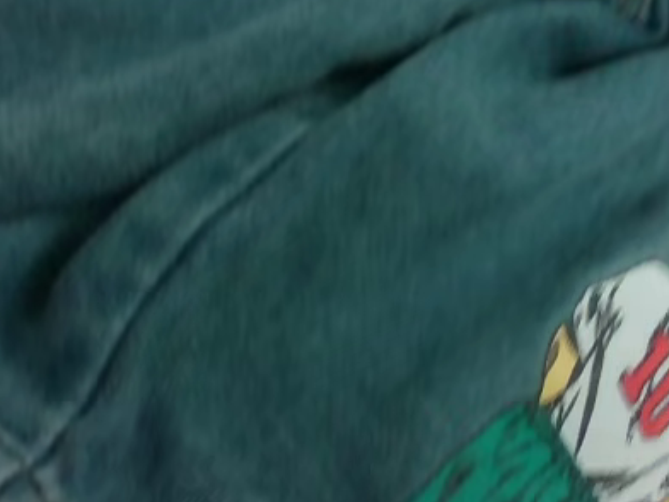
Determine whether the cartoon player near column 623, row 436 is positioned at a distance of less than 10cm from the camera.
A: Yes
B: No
B
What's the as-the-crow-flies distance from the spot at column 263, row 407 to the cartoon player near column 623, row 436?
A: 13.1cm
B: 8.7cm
B
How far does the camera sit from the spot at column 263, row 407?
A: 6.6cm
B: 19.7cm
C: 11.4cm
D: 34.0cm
B
